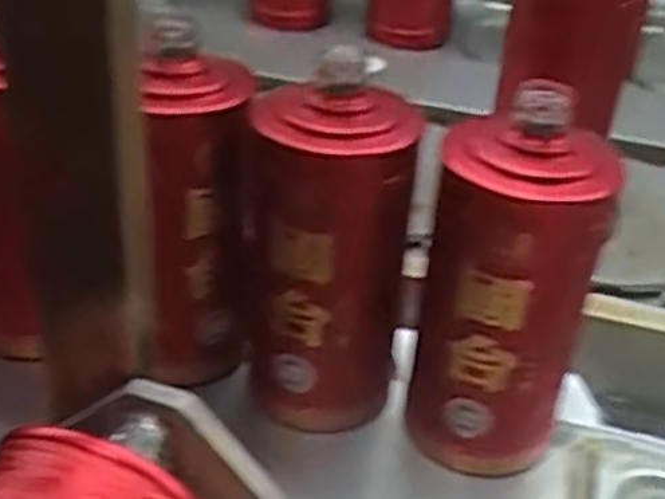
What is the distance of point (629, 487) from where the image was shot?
1.567 ft

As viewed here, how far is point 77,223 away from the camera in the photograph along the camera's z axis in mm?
633

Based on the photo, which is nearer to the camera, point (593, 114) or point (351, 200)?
point (351, 200)

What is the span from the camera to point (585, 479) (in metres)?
0.482

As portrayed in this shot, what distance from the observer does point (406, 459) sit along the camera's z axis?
0.511 m

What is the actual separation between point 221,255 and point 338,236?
8.8 centimetres

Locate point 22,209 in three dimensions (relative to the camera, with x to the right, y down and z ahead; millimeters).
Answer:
(-210, -27, 606)

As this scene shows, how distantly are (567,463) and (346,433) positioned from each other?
0.123m

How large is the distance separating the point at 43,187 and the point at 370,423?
25.5cm

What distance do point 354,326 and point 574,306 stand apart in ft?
0.374

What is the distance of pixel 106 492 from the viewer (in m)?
0.269

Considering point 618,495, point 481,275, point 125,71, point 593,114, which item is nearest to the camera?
point 125,71

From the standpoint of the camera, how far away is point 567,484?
48.1 cm

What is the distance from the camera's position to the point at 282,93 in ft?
1.571

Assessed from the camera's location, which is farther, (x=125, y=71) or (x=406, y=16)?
(x=406, y=16)

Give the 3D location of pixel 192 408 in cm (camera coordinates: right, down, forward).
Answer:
(-5.1, 5.8, 32.8)

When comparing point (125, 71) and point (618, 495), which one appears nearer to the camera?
point (125, 71)

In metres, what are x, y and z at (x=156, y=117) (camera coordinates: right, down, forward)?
(-0.086, -0.064, 0.437)

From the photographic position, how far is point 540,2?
23.29 inches

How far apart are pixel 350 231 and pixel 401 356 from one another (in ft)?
0.348

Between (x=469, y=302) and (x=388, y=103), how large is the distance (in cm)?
10.5

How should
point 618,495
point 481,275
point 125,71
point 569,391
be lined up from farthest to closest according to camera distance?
1. point 569,391
2. point 618,495
3. point 481,275
4. point 125,71

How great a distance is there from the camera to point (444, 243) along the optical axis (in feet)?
1.469
